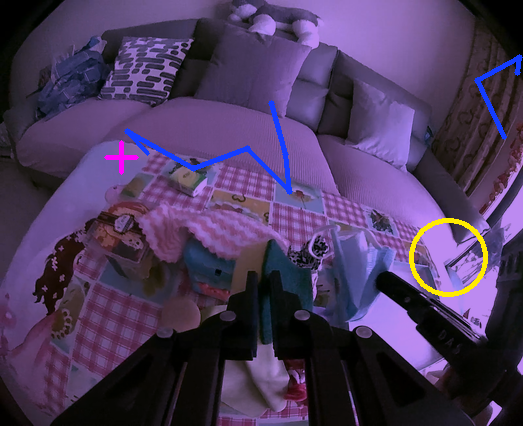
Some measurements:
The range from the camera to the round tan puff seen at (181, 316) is 0.210 meters.
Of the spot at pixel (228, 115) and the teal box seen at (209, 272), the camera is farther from the spot at pixel (228, 115).
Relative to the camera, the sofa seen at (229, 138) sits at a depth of 0.559 meters.
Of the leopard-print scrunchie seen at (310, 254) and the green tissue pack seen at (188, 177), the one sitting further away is the green tissue pack.
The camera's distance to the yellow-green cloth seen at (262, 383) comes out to 0.173 meters.
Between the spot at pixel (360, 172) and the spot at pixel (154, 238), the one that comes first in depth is the spot at pixel (154, 238).
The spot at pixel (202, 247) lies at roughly 0.200 meters from the camera.
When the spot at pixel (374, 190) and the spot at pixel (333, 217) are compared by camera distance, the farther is the spot at pixel (374, 190).
